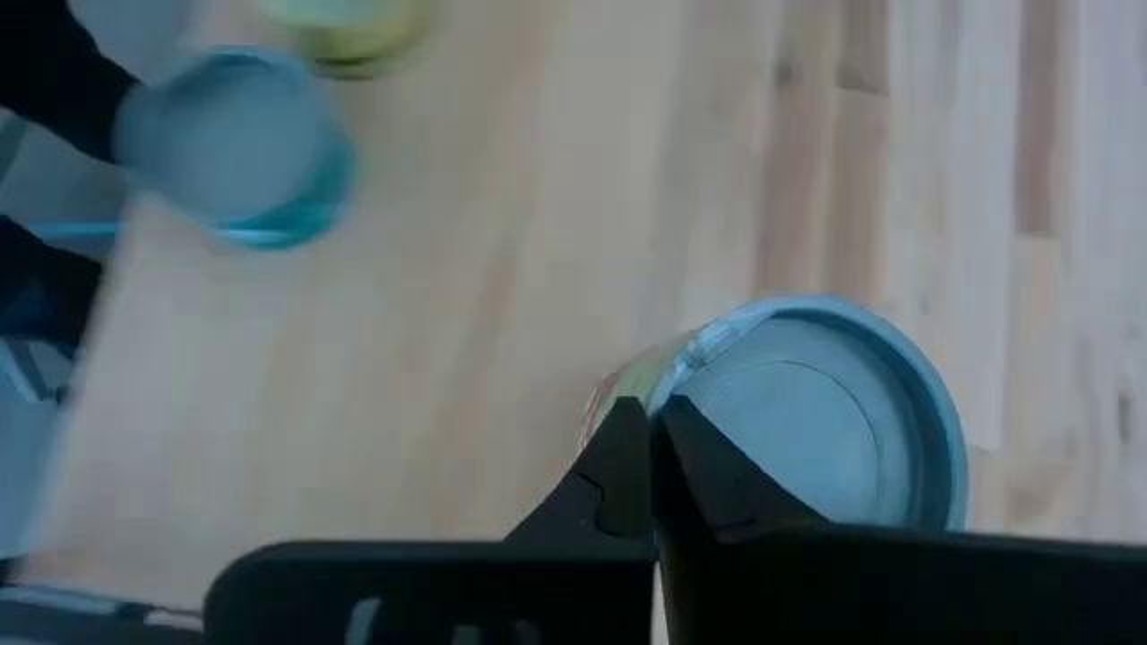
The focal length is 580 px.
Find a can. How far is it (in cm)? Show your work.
Position in the image: (233, 144)
Edges: (165, 196), (330, 105)
Apparent size = √((330 − 165)² + (196 − 105)²) = 188 px
Actual size ≈ 6.4 cm
Distance = focal length × actual size / apparent size = 580 × 6.4 / 188 = 19.7 cm
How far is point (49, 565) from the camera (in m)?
0.20
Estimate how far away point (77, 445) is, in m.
0.21
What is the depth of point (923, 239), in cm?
39.3
